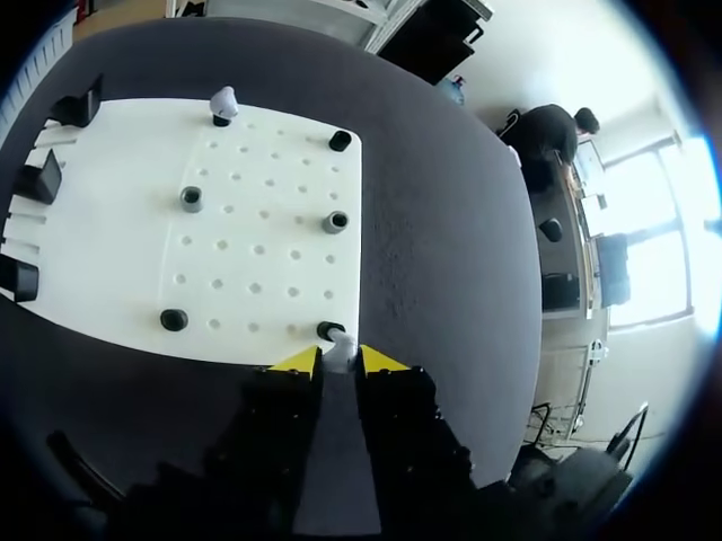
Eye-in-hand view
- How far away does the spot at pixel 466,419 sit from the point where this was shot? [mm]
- Approximately 177 millimeters.
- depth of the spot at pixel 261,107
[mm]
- Approximately 137 millimeters.
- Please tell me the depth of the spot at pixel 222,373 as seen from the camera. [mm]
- Approximately 102 millimeters.
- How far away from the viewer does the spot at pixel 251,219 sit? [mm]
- Approximately 119 millimeters.
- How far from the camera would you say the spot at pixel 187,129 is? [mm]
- Approximately 107 millimeters.
